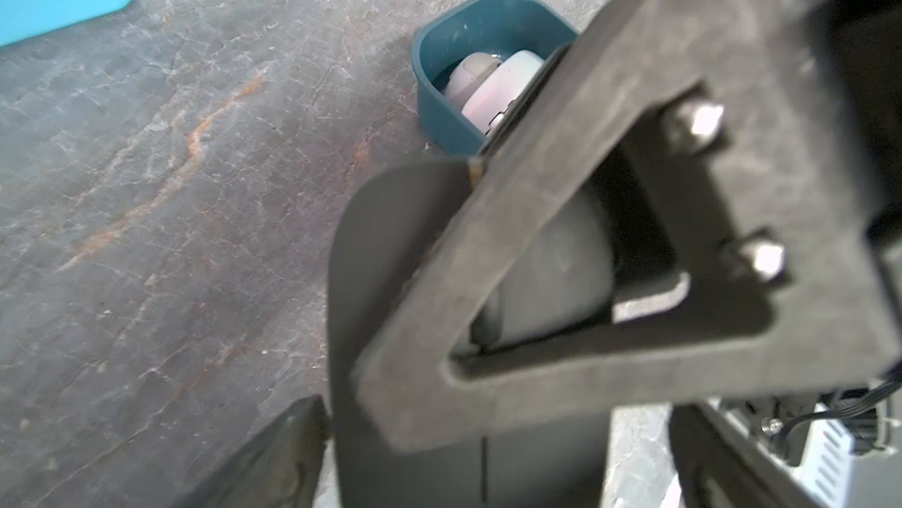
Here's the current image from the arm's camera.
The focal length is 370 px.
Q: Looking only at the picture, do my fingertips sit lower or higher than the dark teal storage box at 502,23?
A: lower
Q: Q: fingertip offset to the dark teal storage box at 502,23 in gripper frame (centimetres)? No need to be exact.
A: right: 1 centimeter, up: 7 centimeters, forward: 34 centimeters
